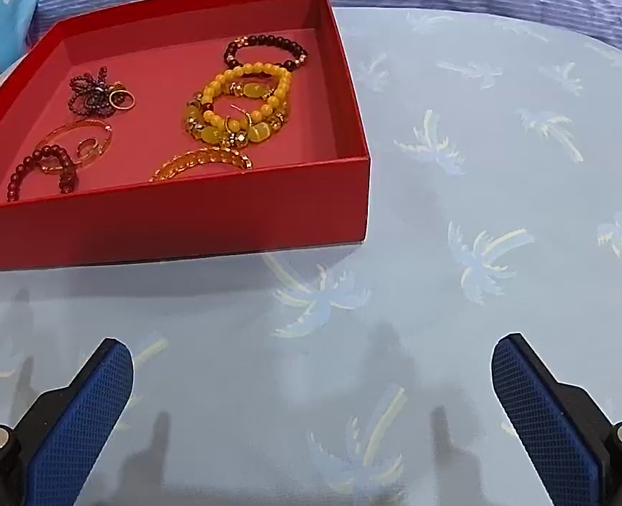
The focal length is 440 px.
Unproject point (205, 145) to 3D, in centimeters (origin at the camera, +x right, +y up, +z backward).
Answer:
(-6.3, 6.3, -25.7)

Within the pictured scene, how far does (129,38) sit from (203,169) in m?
0.19

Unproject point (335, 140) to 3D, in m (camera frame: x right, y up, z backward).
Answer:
(0.014, 0.064, -0.249)

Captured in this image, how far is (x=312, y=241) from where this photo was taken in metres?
0.20

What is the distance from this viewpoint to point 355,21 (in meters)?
0.35

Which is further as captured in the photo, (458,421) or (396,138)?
(396,138)

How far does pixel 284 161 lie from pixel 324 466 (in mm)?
160

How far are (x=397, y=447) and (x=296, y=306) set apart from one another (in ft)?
0.24

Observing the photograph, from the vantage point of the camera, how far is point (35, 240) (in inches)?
7.36

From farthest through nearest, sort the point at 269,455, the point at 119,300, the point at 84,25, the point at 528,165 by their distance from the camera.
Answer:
the point at 84,25
the point at 528,165
the point at 119,300
the point at 269,455

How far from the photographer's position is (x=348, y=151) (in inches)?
8.34

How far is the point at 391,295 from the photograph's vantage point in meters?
0.19

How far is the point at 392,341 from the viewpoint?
6.95 inches

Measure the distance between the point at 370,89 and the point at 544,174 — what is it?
0.421 feet

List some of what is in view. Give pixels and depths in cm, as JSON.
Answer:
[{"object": "table", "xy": [563, 225], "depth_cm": 20.5}]

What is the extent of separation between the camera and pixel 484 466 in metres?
0.14

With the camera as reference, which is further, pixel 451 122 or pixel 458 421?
pixel 451 122

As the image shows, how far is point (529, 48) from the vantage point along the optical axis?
32.0cm
